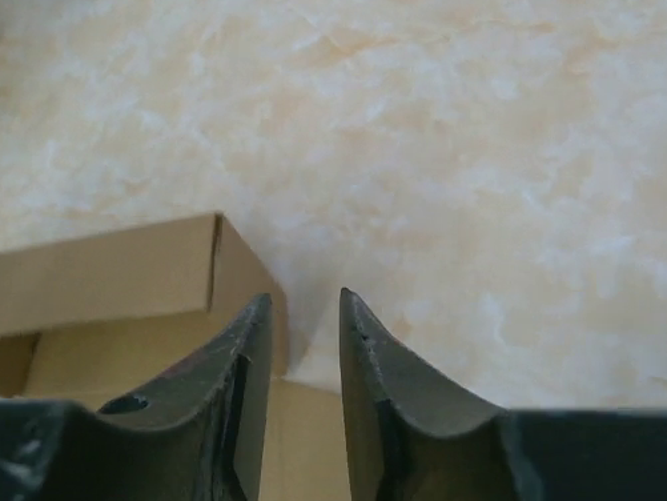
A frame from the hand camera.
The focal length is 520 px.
1. Which is farther out, point (x=599, y=227) or point (x=5, y=191)?
point (x=5, y=191)
2. Point (x=579, y=247) is how far from the camera in centimeters?
roughly 28.5 centimeters
3. How far does point (x=185, y=188) lie from the point of view of this shot in centimeters?
roughly 35.7 centimeters
